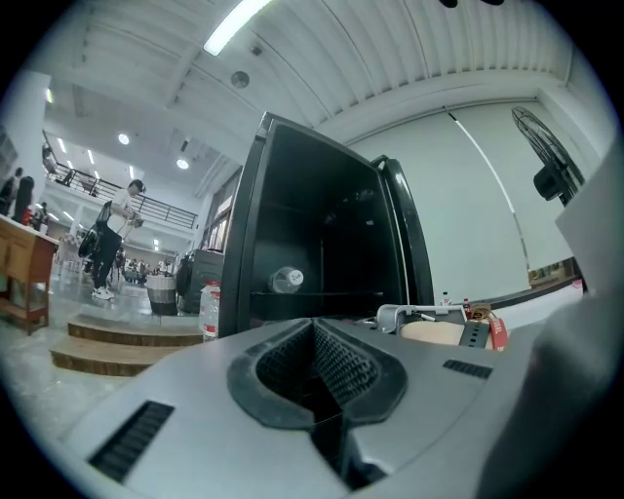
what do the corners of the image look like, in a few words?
black, with a rounded fisheye edge

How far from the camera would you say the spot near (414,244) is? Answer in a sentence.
The spot near (414,244) has a depth from the camera of 12.7 inches.

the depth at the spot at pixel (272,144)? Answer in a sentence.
From the lens, the spot at pixel (272,144) is about 10.0 inches away.

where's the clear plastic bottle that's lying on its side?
it's lying inside the open black cabinet-like box.

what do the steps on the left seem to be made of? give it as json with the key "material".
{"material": "wood"}

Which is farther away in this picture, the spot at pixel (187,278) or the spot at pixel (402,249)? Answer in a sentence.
Between the spot at pixel (187,278) and the spot at pixel (402,249), the one lying at greater depth is the spot at pixel (187,278).

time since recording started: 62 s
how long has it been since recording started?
it's been 62 seconds since recording started.

